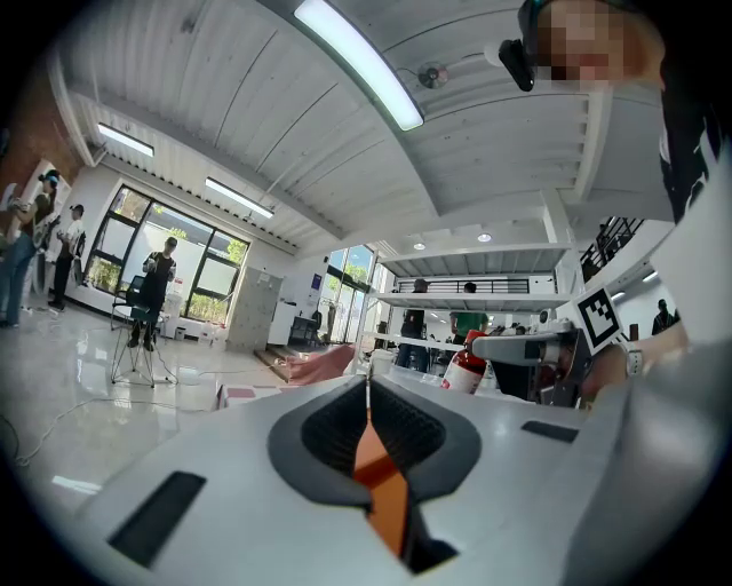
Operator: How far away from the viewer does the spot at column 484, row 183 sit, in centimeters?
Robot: 170.3
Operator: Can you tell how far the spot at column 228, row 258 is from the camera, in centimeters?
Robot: 345.4
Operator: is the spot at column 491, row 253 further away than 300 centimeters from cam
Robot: no
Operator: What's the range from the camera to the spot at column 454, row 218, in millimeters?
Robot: 2163
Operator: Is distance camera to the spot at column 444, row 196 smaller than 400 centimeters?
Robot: yes
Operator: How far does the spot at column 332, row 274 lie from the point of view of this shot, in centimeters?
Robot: 530.6
